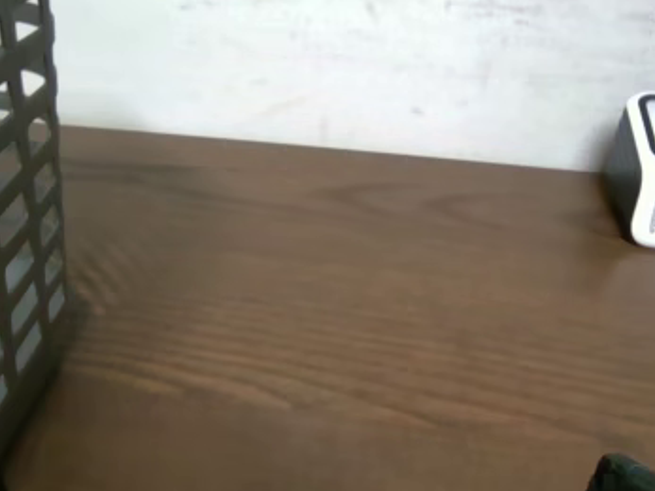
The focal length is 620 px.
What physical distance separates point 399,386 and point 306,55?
1.138 feet

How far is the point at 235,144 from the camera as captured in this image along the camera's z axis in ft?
1.968

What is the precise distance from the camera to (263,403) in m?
0.320

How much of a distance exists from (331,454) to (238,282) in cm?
14.9

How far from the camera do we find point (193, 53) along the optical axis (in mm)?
581

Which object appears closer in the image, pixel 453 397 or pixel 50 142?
pixel 50 142

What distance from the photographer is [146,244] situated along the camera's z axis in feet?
1.449

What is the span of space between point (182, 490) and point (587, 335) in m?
0.263

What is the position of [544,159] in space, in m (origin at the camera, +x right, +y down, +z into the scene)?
(0.205, -0.081, 0.599)

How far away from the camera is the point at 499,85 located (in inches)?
22.39

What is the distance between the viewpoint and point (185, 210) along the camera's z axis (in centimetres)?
48.6

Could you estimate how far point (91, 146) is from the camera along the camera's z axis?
0.583m

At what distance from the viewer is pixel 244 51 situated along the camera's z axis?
0.575 m

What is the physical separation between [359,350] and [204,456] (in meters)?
0.113

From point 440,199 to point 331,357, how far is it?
0.222 meters

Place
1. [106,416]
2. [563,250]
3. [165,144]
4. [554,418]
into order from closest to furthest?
1. [106,416]
2. [554,418]
3. [563,250]
4. [165,144]

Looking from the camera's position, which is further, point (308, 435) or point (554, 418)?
point (554, 418)

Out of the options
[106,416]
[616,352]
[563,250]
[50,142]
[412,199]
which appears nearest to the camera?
[50,142]

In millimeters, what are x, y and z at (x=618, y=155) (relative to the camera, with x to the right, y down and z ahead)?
(246, -76, 537)

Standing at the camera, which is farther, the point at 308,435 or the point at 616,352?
the point at 616,352

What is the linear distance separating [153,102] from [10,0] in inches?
15.95

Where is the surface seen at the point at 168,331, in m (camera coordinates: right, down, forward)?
(-0.096, 0.052, 0.362)

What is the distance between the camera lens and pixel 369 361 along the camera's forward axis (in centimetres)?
35.4
